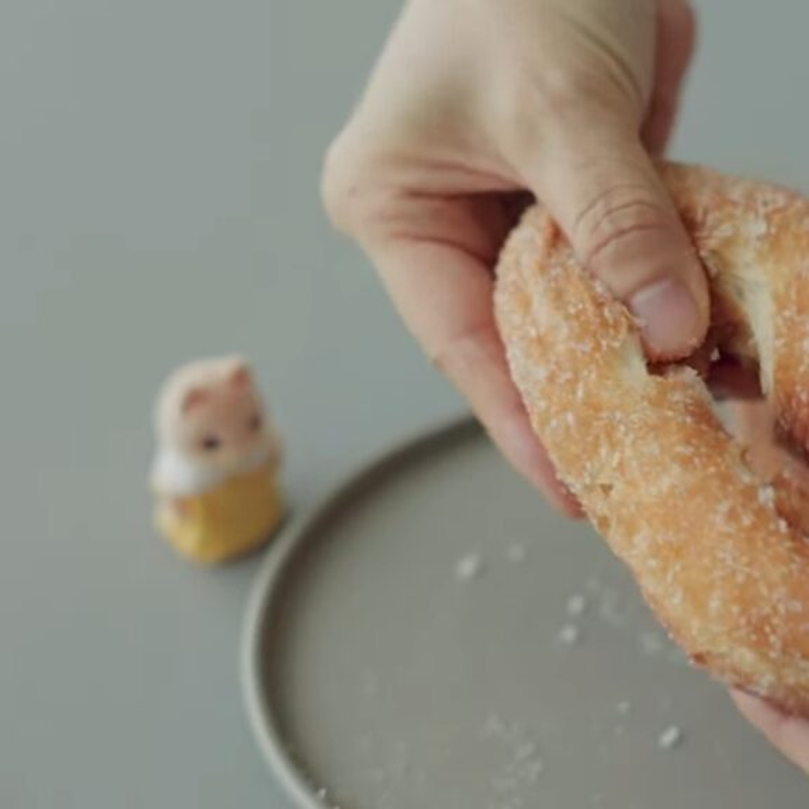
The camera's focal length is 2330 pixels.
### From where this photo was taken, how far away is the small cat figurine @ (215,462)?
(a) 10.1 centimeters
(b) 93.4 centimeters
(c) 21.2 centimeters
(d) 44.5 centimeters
d

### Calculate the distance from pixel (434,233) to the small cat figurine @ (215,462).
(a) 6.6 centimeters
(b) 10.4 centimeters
a

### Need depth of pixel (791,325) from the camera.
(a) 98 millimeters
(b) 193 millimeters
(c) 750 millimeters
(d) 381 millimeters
d

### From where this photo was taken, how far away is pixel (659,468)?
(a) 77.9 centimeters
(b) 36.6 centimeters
b

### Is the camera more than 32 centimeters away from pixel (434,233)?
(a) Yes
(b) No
a

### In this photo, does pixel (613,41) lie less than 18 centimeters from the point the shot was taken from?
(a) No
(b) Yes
a

